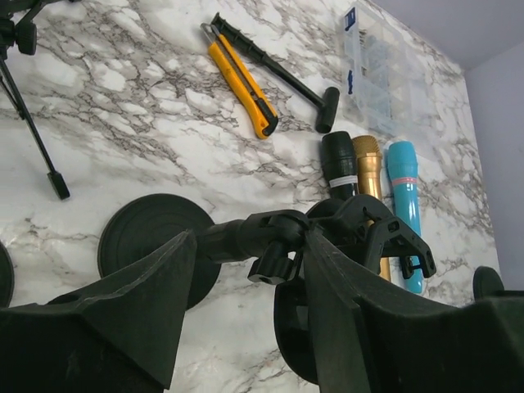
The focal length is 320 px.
Prompt: Which is closer to the gripper's jaws: the microphone @ 366,146, or the small tripod @ 20,33?
Response: the small tripod

Prompt: Estimate the distance between the fingertips and the yellow utility knife @ 263,115. [centimeters] Round it.
Response: 26 cm, roughly.

